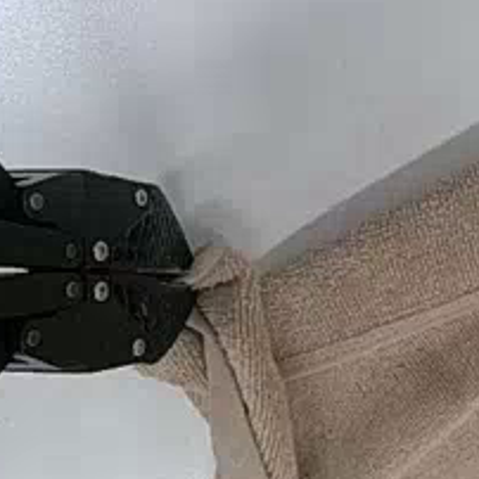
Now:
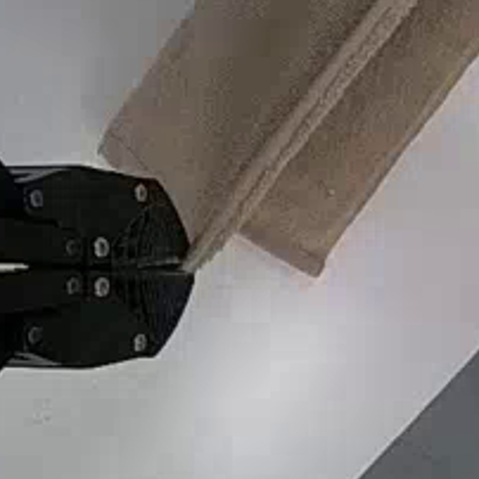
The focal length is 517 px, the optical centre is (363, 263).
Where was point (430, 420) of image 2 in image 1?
out of view
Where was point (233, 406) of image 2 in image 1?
out of view
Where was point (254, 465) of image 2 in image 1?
out of view
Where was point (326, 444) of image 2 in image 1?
out of view
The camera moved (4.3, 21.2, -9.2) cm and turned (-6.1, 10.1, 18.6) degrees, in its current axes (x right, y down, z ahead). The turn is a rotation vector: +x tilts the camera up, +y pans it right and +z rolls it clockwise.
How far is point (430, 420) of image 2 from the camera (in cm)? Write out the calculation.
In image 1: out of view, so can't triangulate
Estimated depth ≈ 170.5 cm
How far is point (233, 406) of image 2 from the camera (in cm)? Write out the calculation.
In image 1: out of view, so can't triangulate
Estimated depth ≈ 40.6 cm
